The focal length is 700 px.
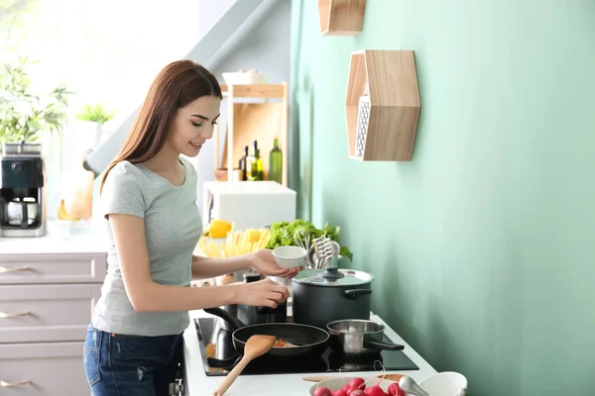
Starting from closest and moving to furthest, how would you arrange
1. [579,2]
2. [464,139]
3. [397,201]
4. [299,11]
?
1. [579,2]
2. [464,139]
3. [397,201]
4. [299,11]

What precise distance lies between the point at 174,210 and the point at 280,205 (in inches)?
56.1

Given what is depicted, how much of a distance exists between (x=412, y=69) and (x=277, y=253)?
2.07 feet

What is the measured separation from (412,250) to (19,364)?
7.16ft

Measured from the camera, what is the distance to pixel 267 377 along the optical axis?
5.05 feet

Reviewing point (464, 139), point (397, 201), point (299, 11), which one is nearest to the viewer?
point (464, 139)

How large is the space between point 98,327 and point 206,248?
768 mm

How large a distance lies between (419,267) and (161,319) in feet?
2.28

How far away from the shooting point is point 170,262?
5.65ft

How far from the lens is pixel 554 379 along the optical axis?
3.89ft

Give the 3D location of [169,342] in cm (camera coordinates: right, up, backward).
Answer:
(-33, -37, -178)

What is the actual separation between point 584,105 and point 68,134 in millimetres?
3815

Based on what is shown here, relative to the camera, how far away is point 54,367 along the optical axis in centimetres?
330

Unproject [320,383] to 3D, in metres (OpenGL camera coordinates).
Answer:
(0.04, -0.35, -1.30)

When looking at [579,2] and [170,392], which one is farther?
[170,392]

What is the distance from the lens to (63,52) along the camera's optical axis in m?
4.43

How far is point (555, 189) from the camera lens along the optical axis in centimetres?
118

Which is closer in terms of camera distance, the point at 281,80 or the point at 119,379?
the point at 119,379

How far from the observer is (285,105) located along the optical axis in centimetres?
371

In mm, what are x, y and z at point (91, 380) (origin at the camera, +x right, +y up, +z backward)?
(-505, -449, -1715)

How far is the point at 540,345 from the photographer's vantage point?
123cm

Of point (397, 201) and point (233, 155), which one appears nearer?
point (397, 201)

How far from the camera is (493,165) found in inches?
56.2
